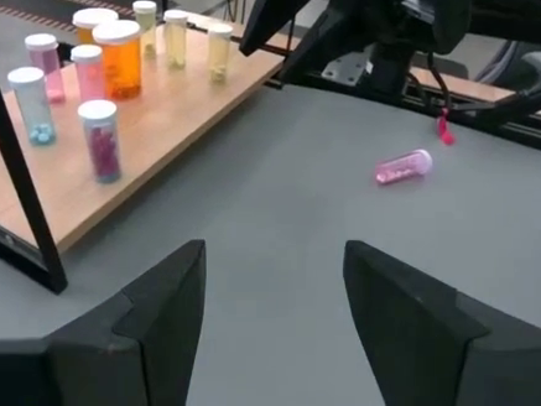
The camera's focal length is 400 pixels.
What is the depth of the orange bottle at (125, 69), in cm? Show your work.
Real span ~ 7.7 cm
Opposite edges: (113, 20), (132, 98)
Span in pixels = sqrt((132 - 113)**2 + (98 - 20)**2) = 80 px
Distance = focal length * real span / span in pixels = 400 * 7.7 / 80 = 38.5 cm
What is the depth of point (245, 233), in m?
0.358
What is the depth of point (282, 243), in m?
0.352
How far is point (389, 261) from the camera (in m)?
0.089
